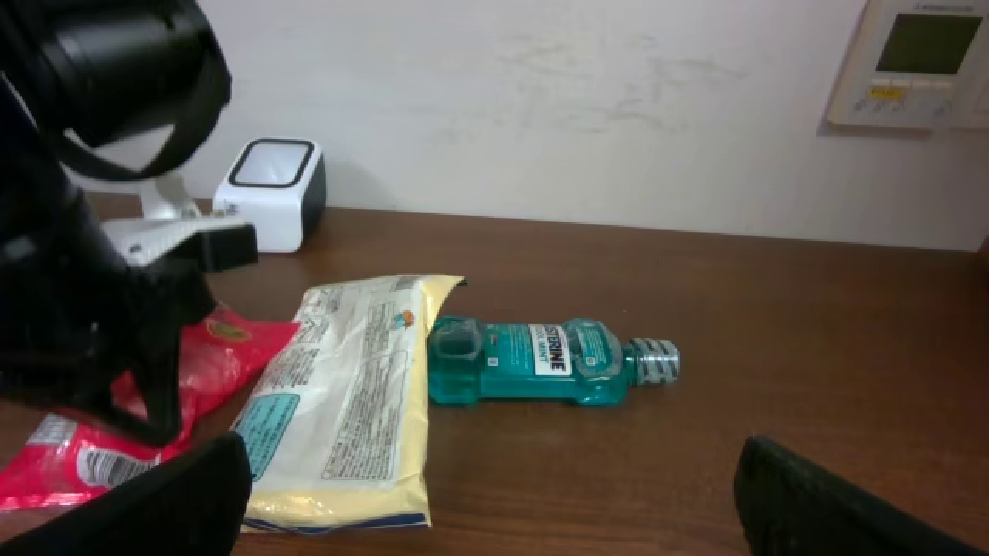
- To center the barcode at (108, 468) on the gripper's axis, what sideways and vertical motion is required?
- Left by 0.203 m; down by 0.131 m
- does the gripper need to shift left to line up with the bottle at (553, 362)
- No
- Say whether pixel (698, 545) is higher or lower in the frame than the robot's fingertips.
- Lower
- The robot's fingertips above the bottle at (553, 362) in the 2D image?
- No
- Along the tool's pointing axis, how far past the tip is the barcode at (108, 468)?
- 0.123 m
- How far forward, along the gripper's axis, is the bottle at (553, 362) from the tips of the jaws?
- 0.208 m
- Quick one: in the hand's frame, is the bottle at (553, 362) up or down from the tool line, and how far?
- Down by 0.119 m
